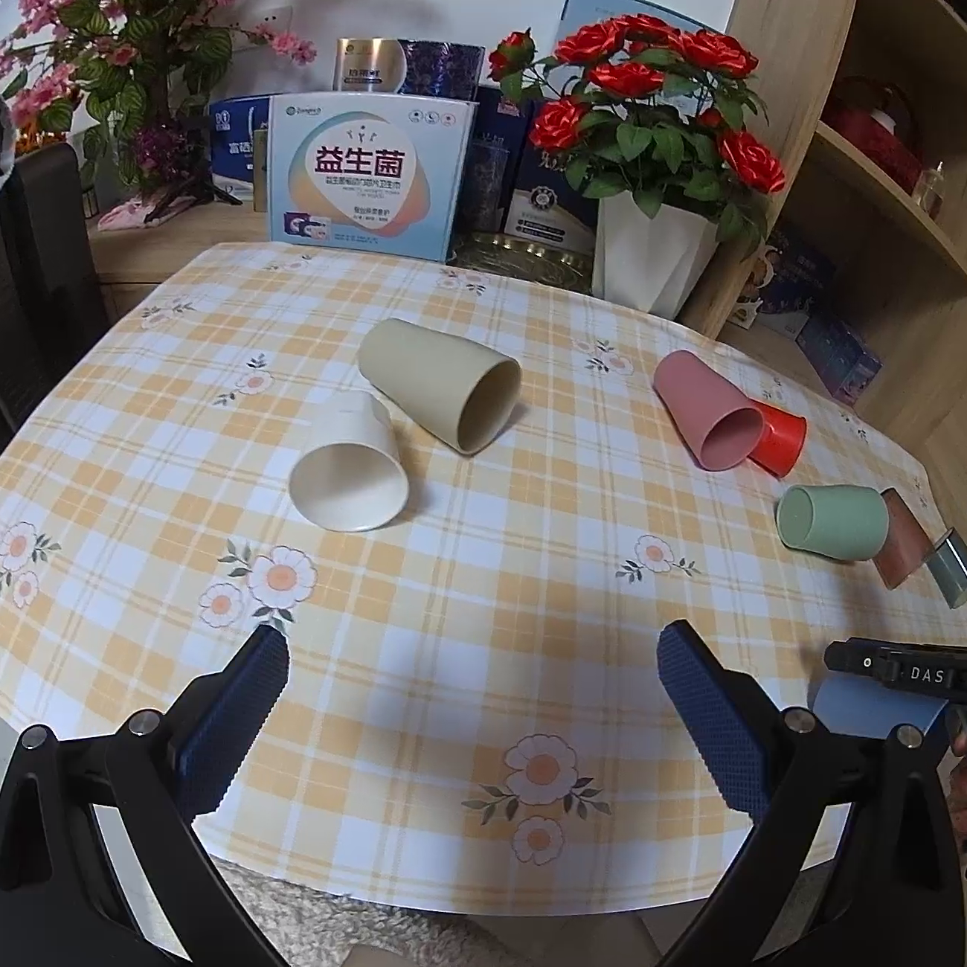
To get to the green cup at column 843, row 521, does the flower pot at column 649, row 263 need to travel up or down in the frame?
down
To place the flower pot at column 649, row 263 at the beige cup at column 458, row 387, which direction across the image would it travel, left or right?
left
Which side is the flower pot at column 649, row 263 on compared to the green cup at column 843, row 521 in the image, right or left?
left
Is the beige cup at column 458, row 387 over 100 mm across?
no
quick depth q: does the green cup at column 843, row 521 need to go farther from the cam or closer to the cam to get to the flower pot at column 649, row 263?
farther
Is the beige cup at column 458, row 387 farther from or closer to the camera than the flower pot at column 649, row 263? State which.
closer
